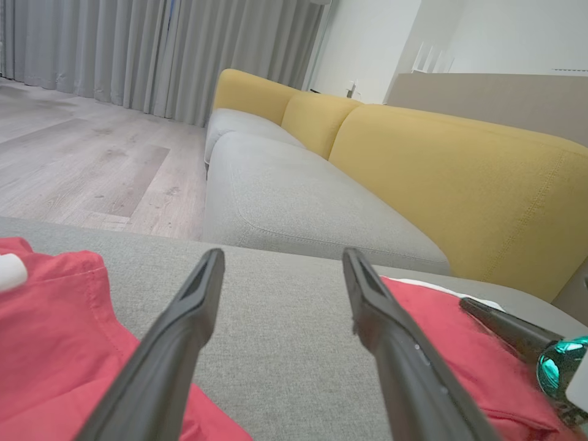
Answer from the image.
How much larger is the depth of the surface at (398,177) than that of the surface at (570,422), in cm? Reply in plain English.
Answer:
86.3 centimeters behind.
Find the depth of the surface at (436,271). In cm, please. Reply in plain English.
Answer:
That's 70.8 centimeters.
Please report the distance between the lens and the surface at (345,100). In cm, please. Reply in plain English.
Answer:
About 173.8 centimeters from the camera.
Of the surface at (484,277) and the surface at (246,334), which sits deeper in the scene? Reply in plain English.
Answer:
The surface at (484,277) is further.
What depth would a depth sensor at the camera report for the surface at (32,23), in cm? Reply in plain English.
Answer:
The camera is 258.4 centimeters from the surface at (32,23).
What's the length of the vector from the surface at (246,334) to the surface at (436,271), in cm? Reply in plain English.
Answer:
Roughly 60.4 centimeters.
